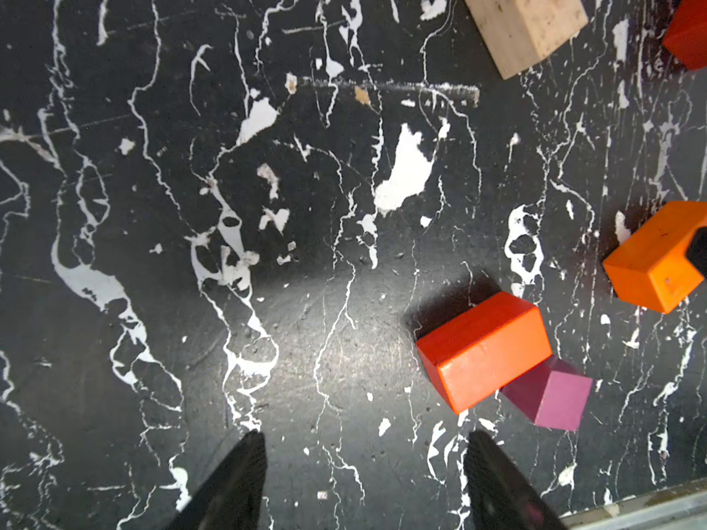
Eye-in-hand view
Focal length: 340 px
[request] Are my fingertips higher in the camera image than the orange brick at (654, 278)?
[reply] No.
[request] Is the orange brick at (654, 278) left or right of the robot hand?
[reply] Right.
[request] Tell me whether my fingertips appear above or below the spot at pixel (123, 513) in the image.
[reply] Above.
